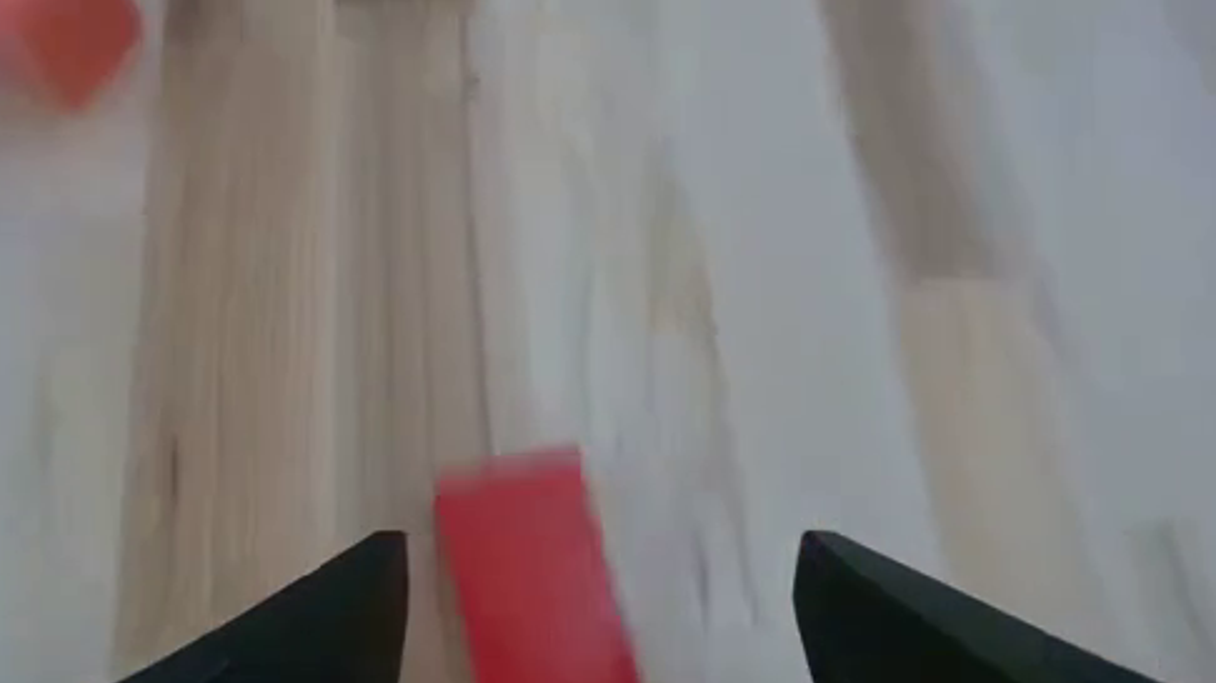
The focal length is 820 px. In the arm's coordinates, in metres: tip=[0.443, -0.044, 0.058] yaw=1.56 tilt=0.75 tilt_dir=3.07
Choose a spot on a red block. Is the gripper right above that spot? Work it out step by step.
Red block: at (516, 524)
Where the gripper would land: (574, 623)
Error right in the image ≈ -0.011 m
Error up in the image ≈ 0.019 m
Image right, in the arm's axes = (cos(yaw), sin(yaw)) = (cos(1.56), sin(1.56)) = (0.011, 1.000)
Image up, in the arm's axes = (-sin(yaw), cos(yaw)) = (-1.000, 0.011)
Move = error right * image right + error up * image up = -0.011 * (0.011, 1.000) + 0.019 * (-1.000, 0.011) = (-0.019, -0.011) m
Goal = tip + move = (0.443, -0.044) + (-0.019, -0.011) = (0.424, -0.055) m
Distance to move = sqrt((-0.019)^2 + (-0.011)^2) = 0.022 m
Lined up (within 0.02 m)? 0.022 >= 0.02, so no
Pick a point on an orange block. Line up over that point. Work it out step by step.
Orange block: at (51, 26)
Where the gripper would land: (574, 623)
Error right in the image ≈ -0.117 m
Error up in the image ≈ 0.126 m
Image right, in the arm's axes = (cos(yaw), sin(yaw)) = (cos(1.56), sin(1.56)) = (0.011, 1.000)
Image up, in the arm's axes = (-sin(yaw), cos(yaw)) = (-1.000, 0.011)
Move = error right * image right + error up * image up = -0.117 * (0.011, 1.000) + 0.126 * (-1.000, 0.011) = (-0.127, -0.116) m
Goal = tip + move = (0.443, -0.044) + (-0.127, -0.116) = (0.316, -0.160) m
Distance to move = sqrt((-0.127)^2 + (-0.116)^2) = 0.172 m
Lined up before moving (within 0.02 m)? 0.172 >= 0.02, so no
